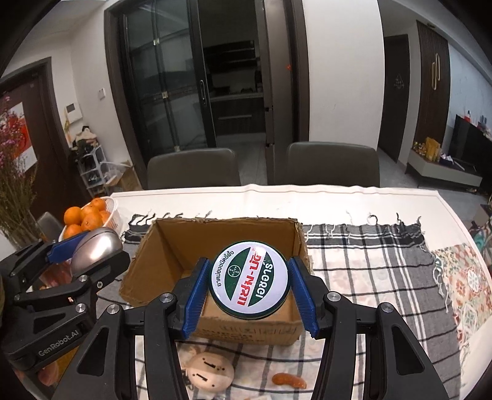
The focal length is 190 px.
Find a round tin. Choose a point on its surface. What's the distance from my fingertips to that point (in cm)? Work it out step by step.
Where the fingertips would meet: pixel (250, 264), depth ≈ 12.9 cm
Round tin: pixel (249, 285), depth ≈ 10.0 cm
Forward = object depth − fingertip depth = 10.0 − 12.9 = -2.9 cm
Right of the fingertips ≈ -0.1 cm
Down from the fingertips ≈ 0.4 cm
Distance = √(forward² + right² + down²) = √((-2.9)² + (-0.1)² + 0.4²) = 2.9 cm
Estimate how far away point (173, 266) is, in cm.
33.6
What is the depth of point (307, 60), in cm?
89.9
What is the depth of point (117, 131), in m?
1.318
